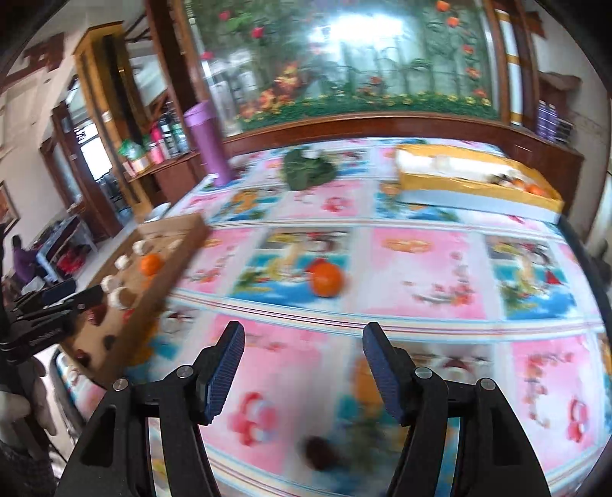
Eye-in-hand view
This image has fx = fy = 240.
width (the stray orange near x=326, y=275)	3 cm
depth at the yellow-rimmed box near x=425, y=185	27 cm
